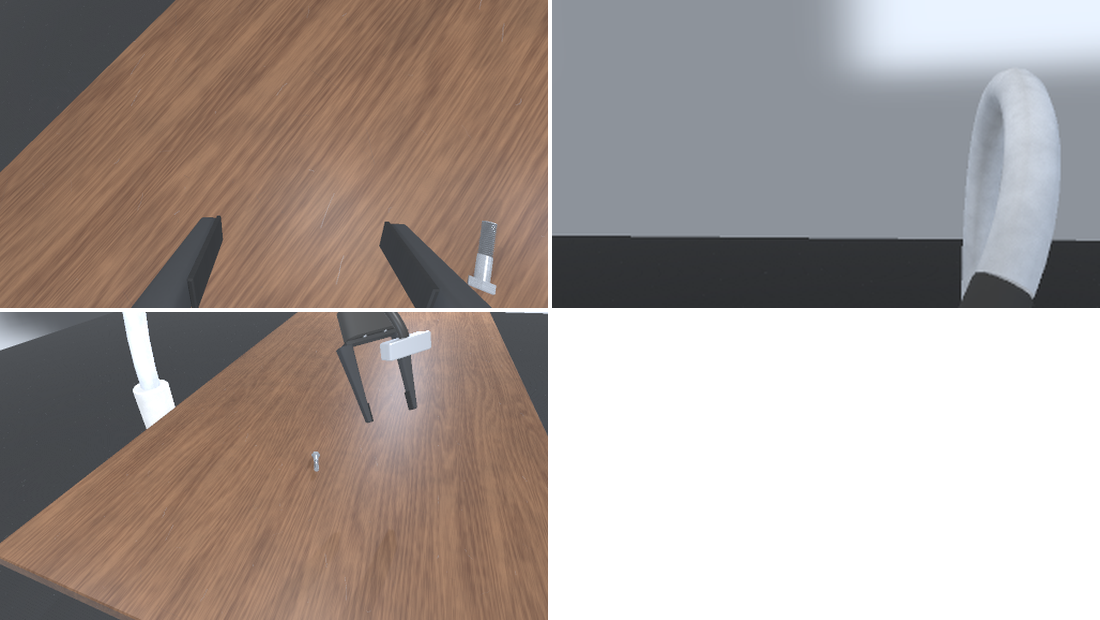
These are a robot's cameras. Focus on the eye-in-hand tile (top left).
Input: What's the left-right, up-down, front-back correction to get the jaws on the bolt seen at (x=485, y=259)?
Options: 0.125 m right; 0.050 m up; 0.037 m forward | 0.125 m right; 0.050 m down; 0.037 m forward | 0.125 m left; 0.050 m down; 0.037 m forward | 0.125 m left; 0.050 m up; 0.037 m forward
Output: 0.125 m right; 0.050 m down; 0.037 m forward
